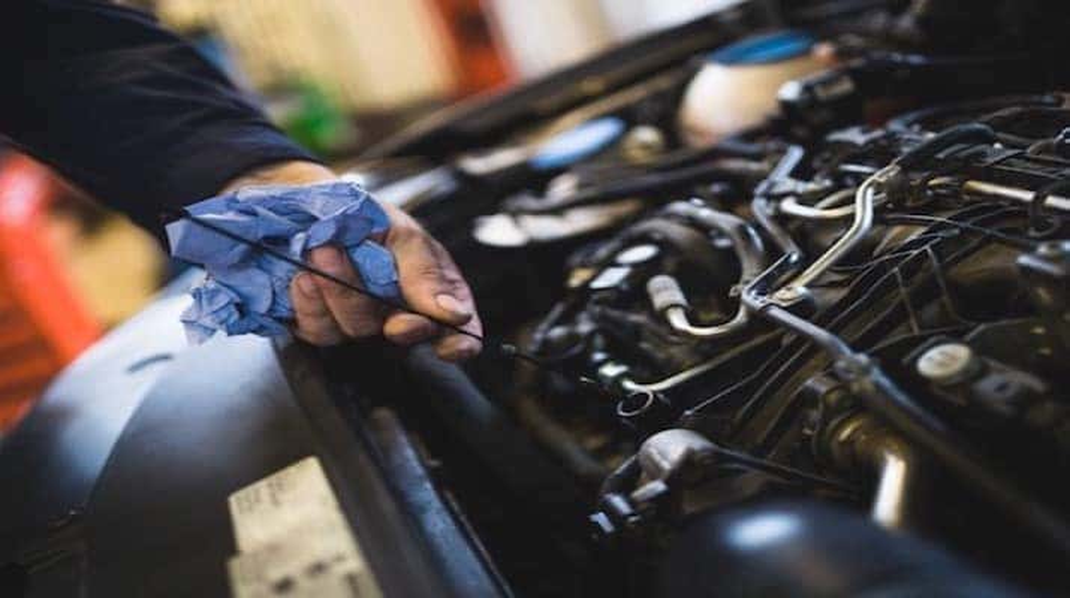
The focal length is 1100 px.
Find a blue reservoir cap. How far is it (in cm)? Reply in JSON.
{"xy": [763, 48], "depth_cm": 108.3}
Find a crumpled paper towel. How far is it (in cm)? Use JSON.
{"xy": [286, 232], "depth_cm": 76.3}
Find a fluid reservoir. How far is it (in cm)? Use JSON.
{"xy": [743, 84], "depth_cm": 105.2}
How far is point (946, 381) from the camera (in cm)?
54.6
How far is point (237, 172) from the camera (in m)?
0.886
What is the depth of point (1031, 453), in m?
0.535
